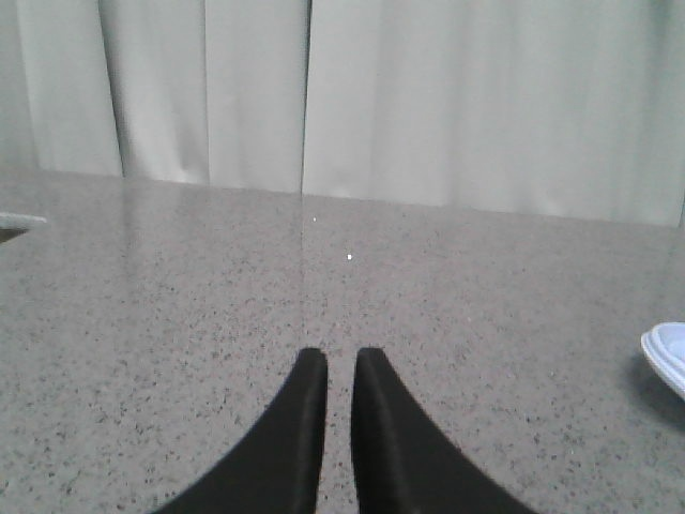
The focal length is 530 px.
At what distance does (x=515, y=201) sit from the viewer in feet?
2.042

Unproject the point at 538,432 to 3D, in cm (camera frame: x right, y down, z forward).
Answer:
(9.6, 9.6, 26.0)

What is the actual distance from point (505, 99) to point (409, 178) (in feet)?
0.449

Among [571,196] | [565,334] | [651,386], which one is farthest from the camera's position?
[571,196]

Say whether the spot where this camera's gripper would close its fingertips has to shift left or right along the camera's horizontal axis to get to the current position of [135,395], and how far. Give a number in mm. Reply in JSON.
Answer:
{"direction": "left", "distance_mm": 106}

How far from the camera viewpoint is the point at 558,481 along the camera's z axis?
231 mm

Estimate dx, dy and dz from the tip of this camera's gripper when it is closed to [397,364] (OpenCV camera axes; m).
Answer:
(0.032, 0.042, 0.192)

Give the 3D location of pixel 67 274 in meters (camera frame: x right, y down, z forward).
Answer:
(-0.209, 0.029, 0.404)

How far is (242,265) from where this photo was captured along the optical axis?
0.435 meters

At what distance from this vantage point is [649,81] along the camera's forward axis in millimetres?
561

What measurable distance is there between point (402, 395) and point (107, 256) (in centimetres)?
40.6

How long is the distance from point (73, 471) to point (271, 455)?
0.195 metres

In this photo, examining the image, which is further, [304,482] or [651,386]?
[651,386]

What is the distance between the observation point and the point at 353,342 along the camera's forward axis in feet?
1.082

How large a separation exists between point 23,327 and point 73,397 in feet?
0.298

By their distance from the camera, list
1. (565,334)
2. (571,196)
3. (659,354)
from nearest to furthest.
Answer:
(659,354), (565,334), (571,196)

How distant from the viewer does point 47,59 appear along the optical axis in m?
0.643

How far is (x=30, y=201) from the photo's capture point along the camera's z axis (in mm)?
567

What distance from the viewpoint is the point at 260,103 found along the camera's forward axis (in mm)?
618

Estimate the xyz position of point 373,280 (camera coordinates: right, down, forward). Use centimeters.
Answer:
(2.4, 3.5, 41.9)

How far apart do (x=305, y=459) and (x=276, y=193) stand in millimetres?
588

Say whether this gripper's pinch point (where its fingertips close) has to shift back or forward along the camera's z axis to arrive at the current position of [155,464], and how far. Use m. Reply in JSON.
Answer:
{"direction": "forward", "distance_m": 0.113}

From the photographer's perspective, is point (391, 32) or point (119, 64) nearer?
point (391, 32)

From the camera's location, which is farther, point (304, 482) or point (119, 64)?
point (119, 64)

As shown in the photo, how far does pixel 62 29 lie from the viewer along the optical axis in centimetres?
62.7

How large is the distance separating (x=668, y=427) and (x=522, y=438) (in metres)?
0.079

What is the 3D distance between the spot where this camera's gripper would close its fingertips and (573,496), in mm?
163
